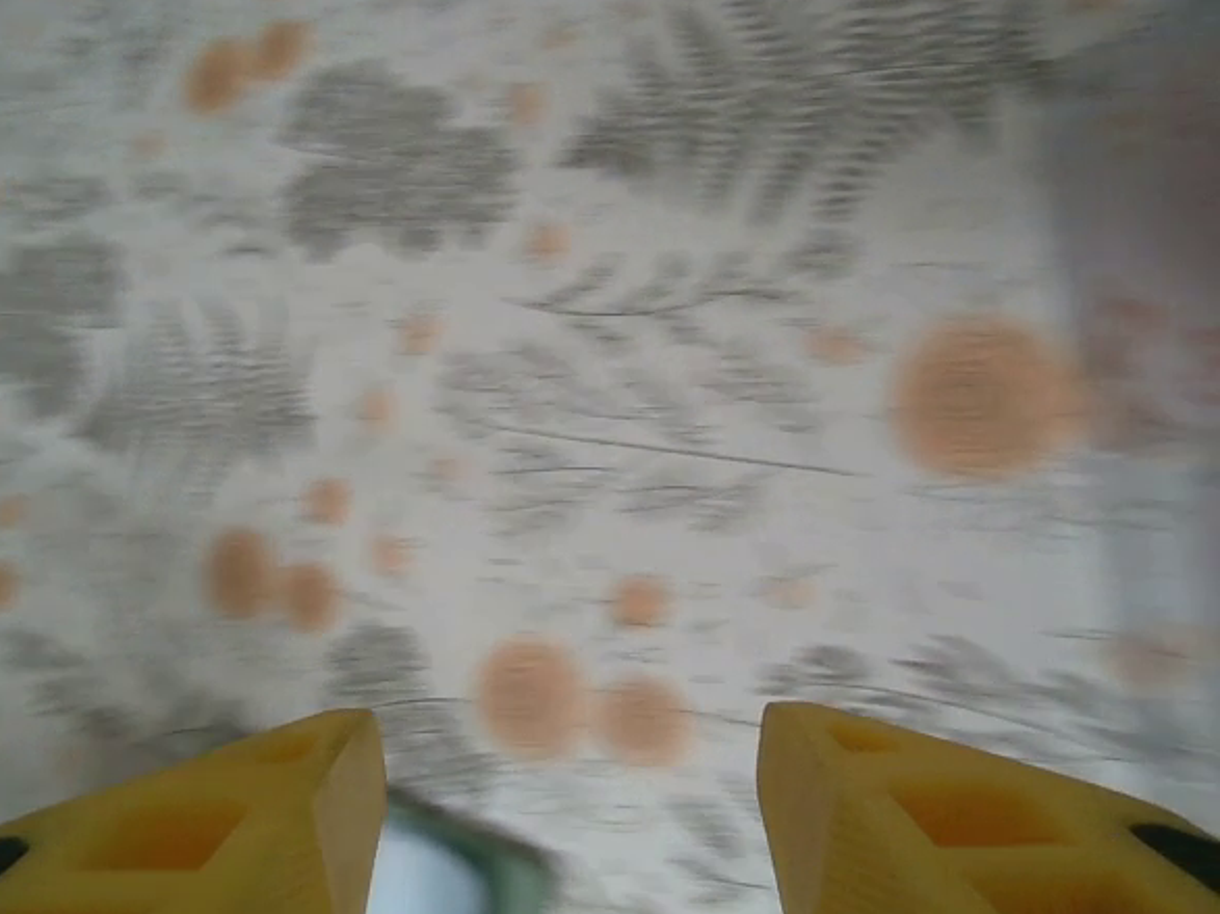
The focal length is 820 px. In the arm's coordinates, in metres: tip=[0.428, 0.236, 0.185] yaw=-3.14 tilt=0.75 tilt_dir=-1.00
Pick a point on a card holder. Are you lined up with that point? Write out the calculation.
Card holder: at (449, 881)
Where the gripper would land, going straight down: (818, 636)
Gap right in the picture ≈ -0.132 m
Gap up in the picture ≈ -0.088 m
Picture right, in the arm's axes = (cos(yaw), sin(yaw)) = (cos(-3.14), sin(-3.14)) = (-1.000, -0.002)
Picture up, in the arm's axes = (-sin(yaw), cos(yaw)) = (0.002, -1.000)
Move = gap right × picture right + gap up × picture up = -0.132 × (-1.000, -0.002) + (-0.088) × (0.002, -1.000) = (0.132, 0.088) m
Goal = tip + move = (0.428, 0.236) + (0.132, 0.088) = (0.560, 0.324) m
Distance to move = √(0.132² + 0.088²) = 0.159 m
Lined up (within 0.02 m)? 0.159 ≥ 0.02, so no
